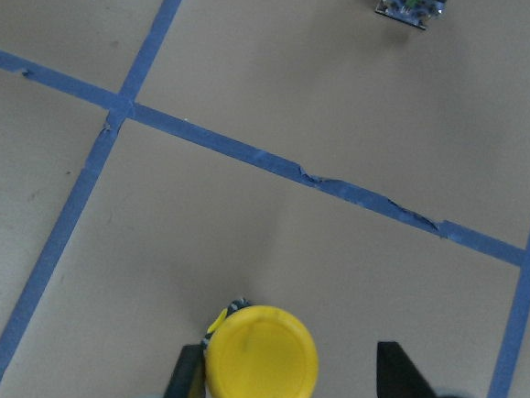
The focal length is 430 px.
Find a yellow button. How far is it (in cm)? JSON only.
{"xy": [261, 357], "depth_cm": 14.1}
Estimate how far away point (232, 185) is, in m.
0.230
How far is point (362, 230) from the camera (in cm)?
22.7
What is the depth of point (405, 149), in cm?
23.5
